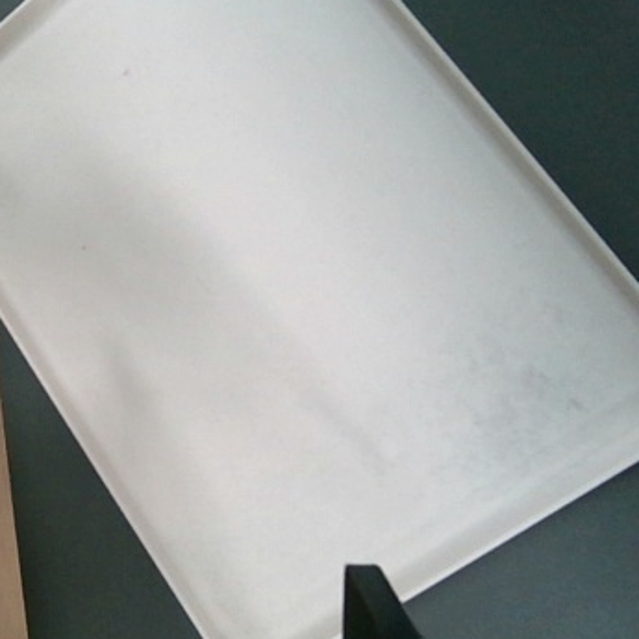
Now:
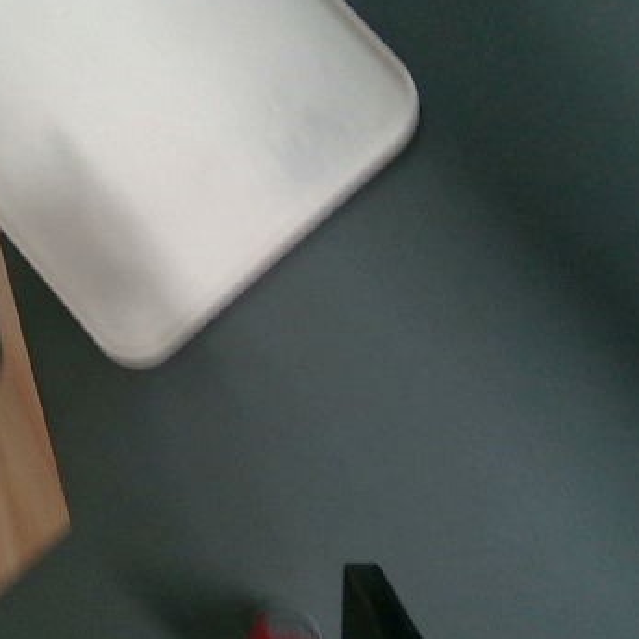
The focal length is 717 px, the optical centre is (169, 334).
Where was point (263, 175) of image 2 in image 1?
[459, 447]
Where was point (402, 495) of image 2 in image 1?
out of view
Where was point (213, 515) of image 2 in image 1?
out of view
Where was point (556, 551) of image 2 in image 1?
out of view
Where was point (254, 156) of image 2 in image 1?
[448, 421]
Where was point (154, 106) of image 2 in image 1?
[315, 334]
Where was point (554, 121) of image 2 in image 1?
out of view
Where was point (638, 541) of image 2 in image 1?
out of view
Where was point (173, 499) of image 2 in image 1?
out of view
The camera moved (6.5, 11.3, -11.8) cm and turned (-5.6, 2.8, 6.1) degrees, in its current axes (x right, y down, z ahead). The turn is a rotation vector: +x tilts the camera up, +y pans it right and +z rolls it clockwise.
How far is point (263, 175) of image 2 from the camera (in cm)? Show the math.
Match in image 1: (459, 447)
Lens distortion: small
With the camera's turn undone = (459, 447) rotated by (5.6, -2.8, -6.1) degrees = (423, 346)
Shift in y = 346 - 175 = 171 px
Pixels from centre = 346 - 334 = 12 px
Depth = (focal length * move down - pixels from centre * move ahead) / shift = (717 * 11.3 - 12 * (-11.8)) / 171 = (8102.1 - (-141.6)) / 171 = 8243.7 / 171 = 48.2 cm
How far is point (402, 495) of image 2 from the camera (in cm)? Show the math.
Match in image 1: out of view, so can't triangulate
Depth by eye ≈ 47.5 cm
